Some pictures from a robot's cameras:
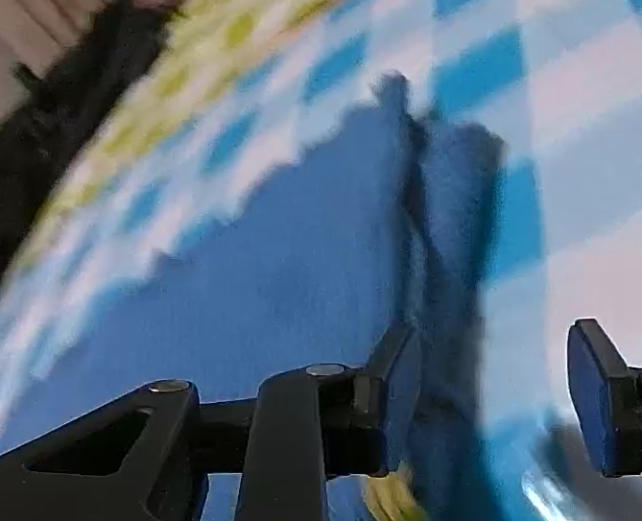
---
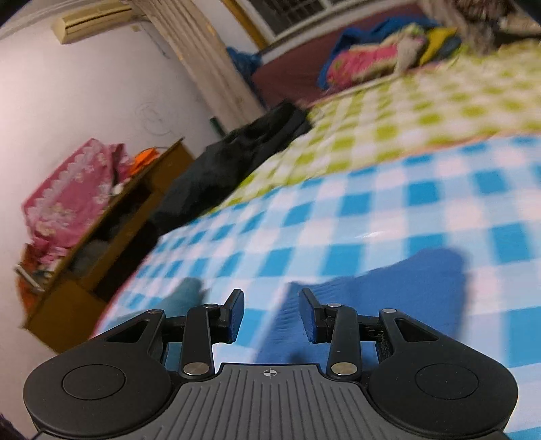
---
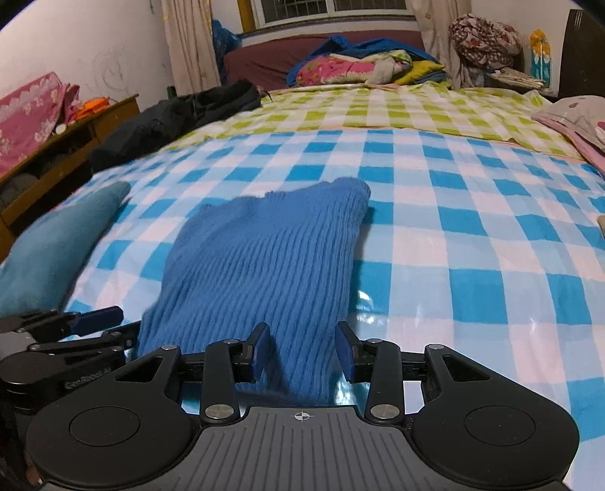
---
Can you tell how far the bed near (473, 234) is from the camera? It's roughly 0.271 meters from the lens.
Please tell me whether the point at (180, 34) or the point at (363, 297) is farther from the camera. The farther one is the point at (180, 34).
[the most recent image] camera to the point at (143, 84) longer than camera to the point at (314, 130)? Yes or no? Yes.
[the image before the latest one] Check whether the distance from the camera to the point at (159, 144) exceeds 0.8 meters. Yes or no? Yes.
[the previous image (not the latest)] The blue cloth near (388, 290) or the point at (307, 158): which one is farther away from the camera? The point at (307, 158) is the more distant one.
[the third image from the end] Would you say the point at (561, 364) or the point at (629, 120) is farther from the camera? It's the point at (629, 120).
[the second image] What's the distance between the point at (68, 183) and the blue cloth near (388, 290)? Estimated: 1.657 meters.
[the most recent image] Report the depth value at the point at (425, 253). Depth: 0.261 meters.
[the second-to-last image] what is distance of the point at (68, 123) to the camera The point at (68, 123) sits about 1.209 meters away.
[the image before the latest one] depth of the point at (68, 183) It's roughly 1.135 meters from the lens.
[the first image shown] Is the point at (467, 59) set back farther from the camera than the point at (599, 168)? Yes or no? Yes.
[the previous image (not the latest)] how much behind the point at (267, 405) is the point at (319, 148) About 0.584 meters further away.
